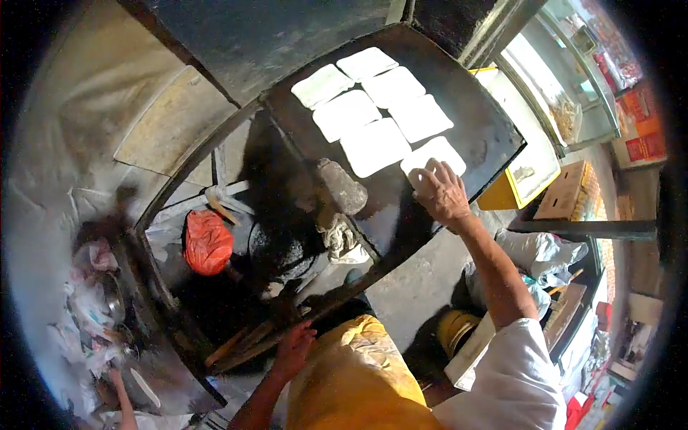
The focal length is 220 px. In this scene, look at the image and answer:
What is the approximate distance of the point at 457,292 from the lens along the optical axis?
115.0 cm

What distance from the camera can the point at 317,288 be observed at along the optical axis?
1154 mm

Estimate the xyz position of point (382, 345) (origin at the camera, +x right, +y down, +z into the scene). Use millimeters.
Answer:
(131, 378, 567)

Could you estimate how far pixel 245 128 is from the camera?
2.171 feet

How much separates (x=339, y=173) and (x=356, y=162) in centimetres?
6.9

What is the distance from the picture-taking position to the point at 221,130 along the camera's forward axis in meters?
0.57

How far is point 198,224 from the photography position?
928 mm

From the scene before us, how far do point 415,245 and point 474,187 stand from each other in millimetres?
221

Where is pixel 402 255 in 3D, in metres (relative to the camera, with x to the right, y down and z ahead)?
(0.152, 0.088, 0.502)

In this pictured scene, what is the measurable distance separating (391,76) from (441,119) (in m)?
0.18

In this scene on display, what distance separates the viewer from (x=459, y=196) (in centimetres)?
41.7

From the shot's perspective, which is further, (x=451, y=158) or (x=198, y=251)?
(x=198, y=251)

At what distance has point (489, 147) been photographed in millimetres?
484

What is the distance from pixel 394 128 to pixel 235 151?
0.58 m

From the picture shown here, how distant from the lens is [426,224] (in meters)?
0.50

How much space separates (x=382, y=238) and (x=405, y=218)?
7.3 cm

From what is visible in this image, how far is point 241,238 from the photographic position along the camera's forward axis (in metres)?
1.10

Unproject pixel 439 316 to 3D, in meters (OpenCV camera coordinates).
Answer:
(0.617, 0.602, 1.154)

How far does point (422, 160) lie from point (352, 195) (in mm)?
199
